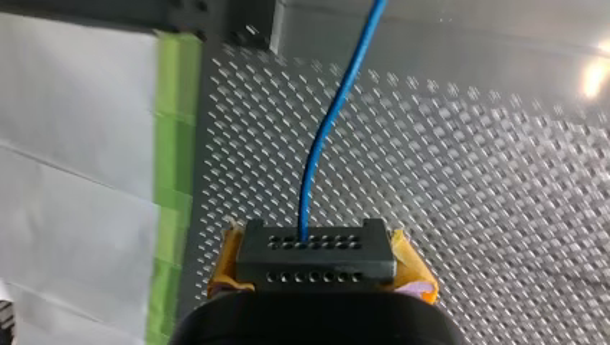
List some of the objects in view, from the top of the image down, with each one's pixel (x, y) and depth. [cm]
1. green tape: [179, 55]; 48.4 cm
2. white paper sheet: [79, 99]; 53.7 cm
3. textured metal plate: [492, 158]; 44.3 cm
4. white paper sheet: [79, 247]; 63.0 cm
5. white paper sheet: [41, 321]; 72.3 cm

